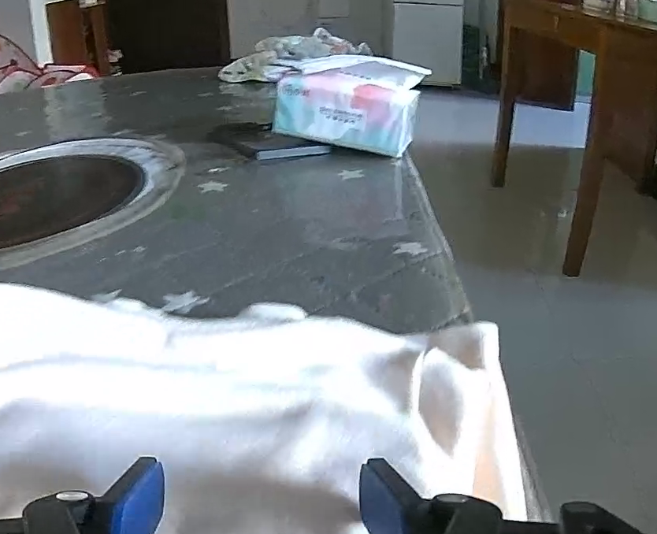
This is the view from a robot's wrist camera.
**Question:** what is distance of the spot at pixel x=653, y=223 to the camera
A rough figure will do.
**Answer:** 210 centimeters.

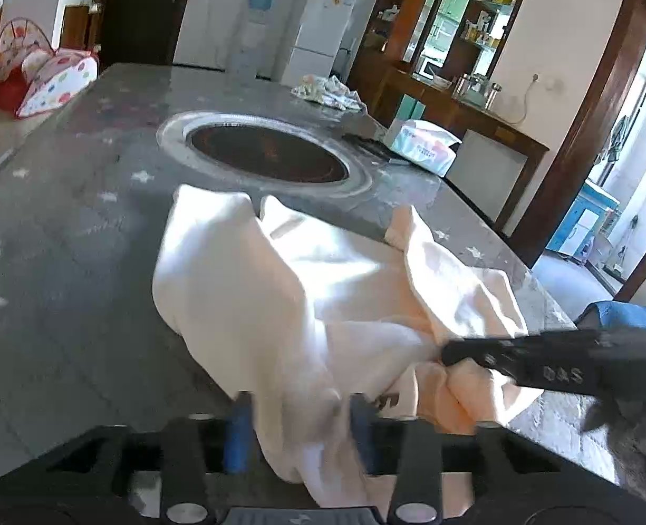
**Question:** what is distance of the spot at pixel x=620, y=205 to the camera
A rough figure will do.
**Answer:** 300 centimeters.

